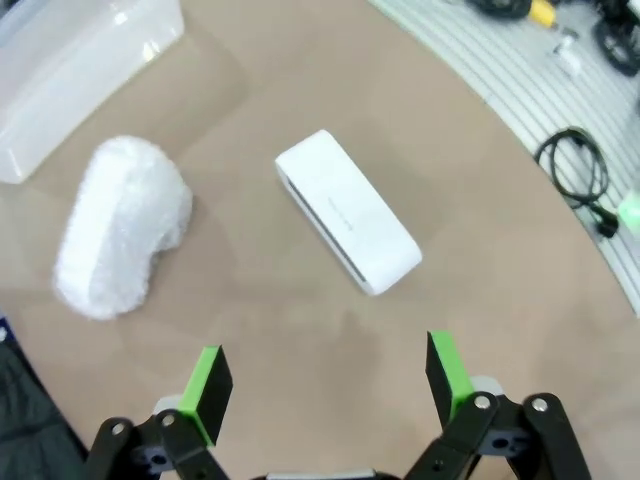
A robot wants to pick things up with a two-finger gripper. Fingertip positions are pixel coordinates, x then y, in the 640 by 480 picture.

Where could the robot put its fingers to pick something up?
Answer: [[309, 240], [374, 181]]

